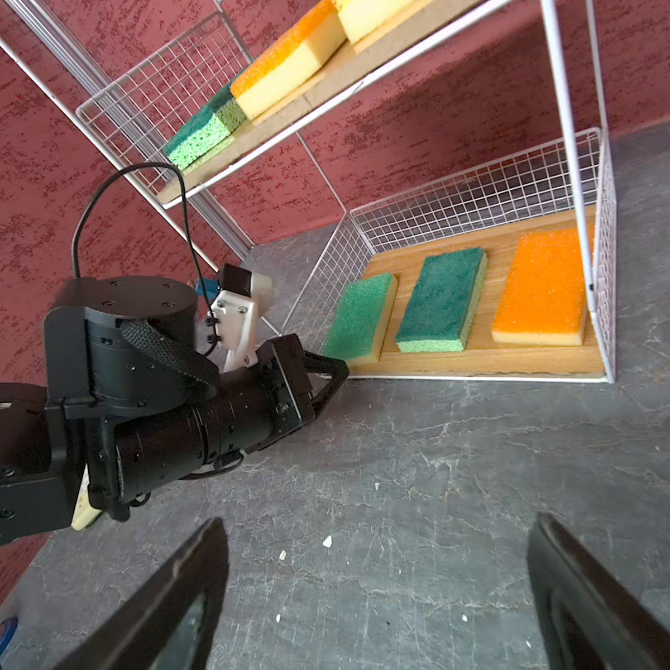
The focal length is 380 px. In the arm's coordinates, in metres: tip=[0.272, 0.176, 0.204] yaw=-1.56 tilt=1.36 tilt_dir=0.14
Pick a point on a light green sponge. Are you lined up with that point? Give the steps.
Light green sponge: pixel (359, 316)
Spot straight below the gripper: (552, 669)
Offset right in the picture ≈ -0.103 m
Offset up in the picture ≈ 0.300 m
Picture right, in the arm's axes = (cos(yaw), sin(yaw)) = (cos(-1.56), sin(-1.56)) = (0.011, -1.000)
Picture up, in the arm's axes = (-sin(yaw), cos(yaw)) = (1.000, 0.011)
Move = offset right × picture right + offset up × picture up = -0.103 × (0.011, -1.000) + 0.300 × (1.000, 0.011) = (0.299, 0.106) m
New position = tip + move = (0.272, 0.176) + (0.299, 0.106) = (0.571, 0.282) m
Distance to move = √(0.299² + 0.106²) = 0.317 m
Lined up (within 0.02 m)? 0.317 ≥ 0.02, so no
